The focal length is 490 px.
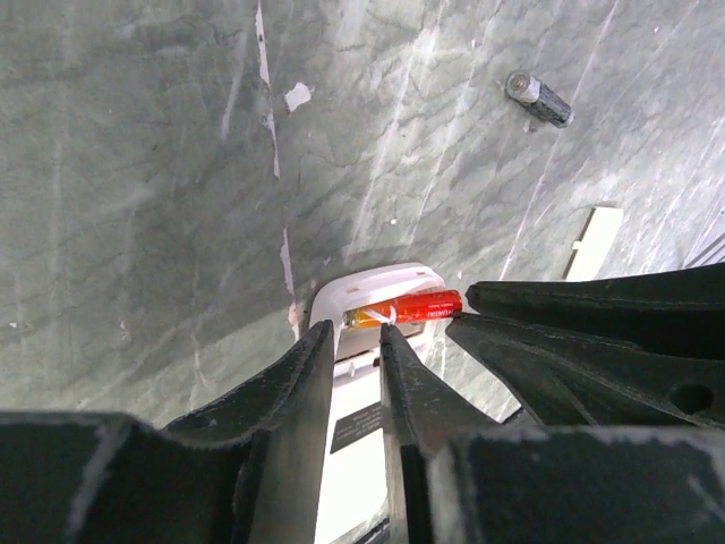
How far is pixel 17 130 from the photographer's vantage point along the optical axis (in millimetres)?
94

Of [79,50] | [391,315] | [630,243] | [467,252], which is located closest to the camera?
[79,50]

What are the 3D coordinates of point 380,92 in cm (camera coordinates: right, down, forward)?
(0.5, -5.3, 14.3)

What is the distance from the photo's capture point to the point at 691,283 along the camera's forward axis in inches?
5.38

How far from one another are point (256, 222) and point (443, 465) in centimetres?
10.8

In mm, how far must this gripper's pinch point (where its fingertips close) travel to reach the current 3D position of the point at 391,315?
22

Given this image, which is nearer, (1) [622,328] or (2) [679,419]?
(2) [679,419]

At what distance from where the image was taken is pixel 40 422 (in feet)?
0.113

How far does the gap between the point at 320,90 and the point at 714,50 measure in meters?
0.288

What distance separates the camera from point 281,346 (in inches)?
6.54

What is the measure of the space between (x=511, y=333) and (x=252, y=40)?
113 mm

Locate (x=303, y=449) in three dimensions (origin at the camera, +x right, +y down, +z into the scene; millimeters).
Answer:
(-11, 32, 89)

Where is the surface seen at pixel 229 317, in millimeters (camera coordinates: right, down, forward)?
(-39, 14, 146)

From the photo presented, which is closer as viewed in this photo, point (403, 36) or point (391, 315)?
point (403, 36)

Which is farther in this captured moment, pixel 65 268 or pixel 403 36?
pixel 403 36

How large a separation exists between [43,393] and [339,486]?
120 millimetres

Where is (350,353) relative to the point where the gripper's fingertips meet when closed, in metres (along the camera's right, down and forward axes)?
(-0.002, 0.010, 0.022)

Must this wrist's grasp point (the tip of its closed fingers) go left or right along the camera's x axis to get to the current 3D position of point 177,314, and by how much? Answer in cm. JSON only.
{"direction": "left", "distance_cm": 4.9}

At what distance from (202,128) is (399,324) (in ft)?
0.333

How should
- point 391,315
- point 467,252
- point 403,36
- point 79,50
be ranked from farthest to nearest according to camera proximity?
point 467,252, point 391,315, point 403,36, point 79,50

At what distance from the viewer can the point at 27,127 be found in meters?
0.094

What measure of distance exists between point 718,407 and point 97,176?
14.9 centimetres

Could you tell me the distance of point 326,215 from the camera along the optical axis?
0.500 feet

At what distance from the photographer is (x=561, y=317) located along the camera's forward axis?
0.162 m

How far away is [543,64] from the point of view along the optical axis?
0.610 feet

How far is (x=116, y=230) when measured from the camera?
114 mm

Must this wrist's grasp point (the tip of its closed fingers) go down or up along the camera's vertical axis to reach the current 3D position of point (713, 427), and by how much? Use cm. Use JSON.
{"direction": "down", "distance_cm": 1.7}
